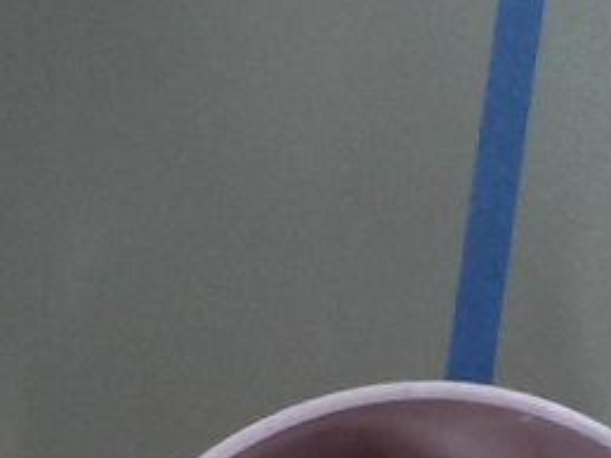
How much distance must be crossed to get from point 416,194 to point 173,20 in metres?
0.07

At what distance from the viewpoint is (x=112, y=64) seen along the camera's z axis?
256mm

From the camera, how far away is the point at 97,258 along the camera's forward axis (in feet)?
0.82

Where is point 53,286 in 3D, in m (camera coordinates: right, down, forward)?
(-0.055, 0.013, 0.250)

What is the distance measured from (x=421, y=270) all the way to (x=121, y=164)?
7.1 centimetres

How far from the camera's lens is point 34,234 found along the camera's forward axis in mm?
251

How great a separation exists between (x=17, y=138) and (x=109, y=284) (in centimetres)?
3.8

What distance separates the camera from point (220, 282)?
0.25 m

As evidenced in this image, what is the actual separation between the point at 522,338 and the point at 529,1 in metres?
0.08

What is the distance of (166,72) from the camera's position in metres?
0.26

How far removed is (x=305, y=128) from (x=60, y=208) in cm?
5.7

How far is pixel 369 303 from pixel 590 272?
0.05 metres

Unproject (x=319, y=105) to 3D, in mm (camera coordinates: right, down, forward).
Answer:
(3, -28, 254)

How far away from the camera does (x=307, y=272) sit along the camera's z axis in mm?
250

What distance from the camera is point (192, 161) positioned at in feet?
0.83

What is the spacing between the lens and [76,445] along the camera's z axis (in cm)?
24.5

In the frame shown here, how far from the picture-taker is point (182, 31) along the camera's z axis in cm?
25.7

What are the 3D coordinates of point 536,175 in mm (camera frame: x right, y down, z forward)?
(54, -12, 251)
